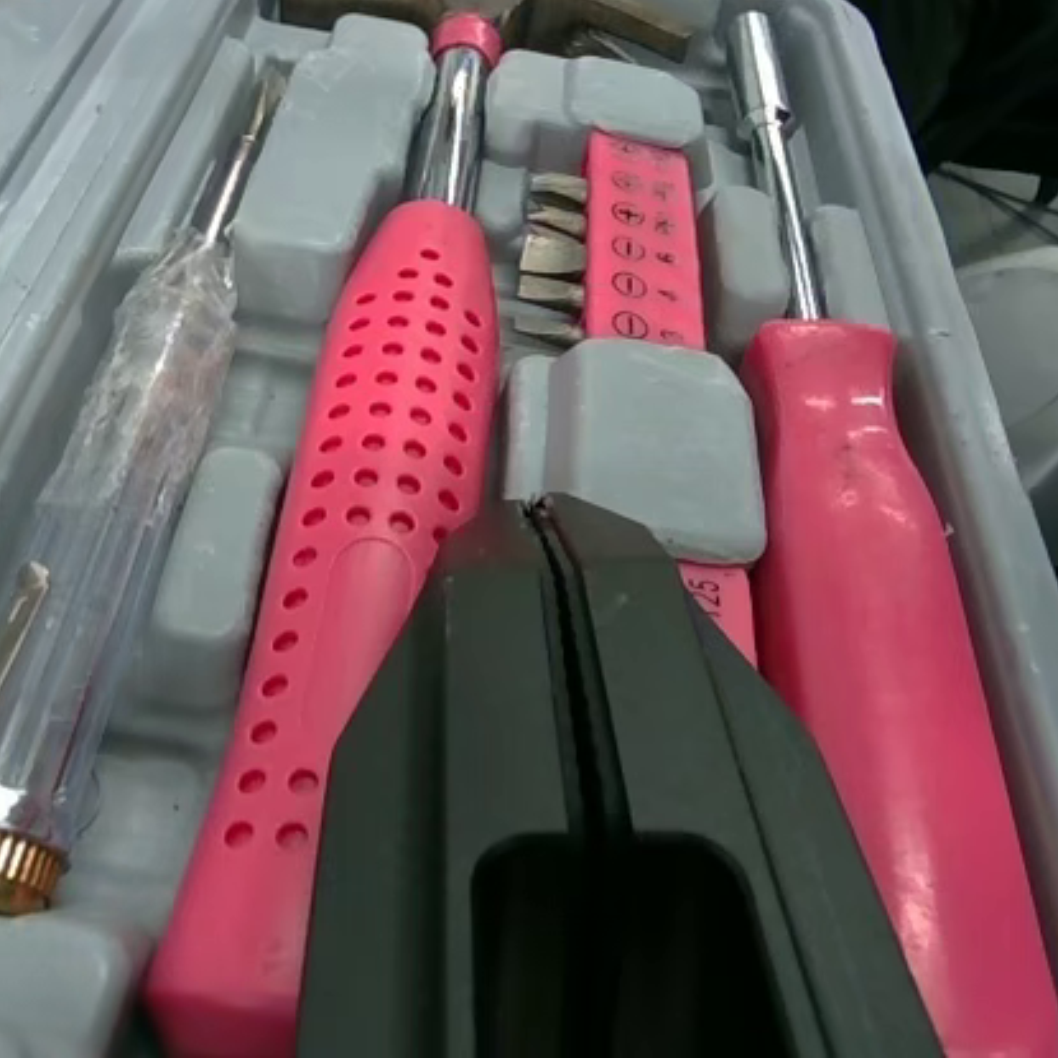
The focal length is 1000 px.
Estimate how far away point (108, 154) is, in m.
0.13
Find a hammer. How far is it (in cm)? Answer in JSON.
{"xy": [386, 498], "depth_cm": 10.1}
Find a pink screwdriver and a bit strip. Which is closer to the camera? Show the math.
Pink screwdriver: at (865, 577), depth ≈ 10.7 cm
Bit strip: at (636, 258), depth ≈ 13.7 cm
Depths: 10.7 < 13.7
Closer: pink screwdriver
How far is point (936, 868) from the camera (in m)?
0.09
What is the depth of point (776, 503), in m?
0.11
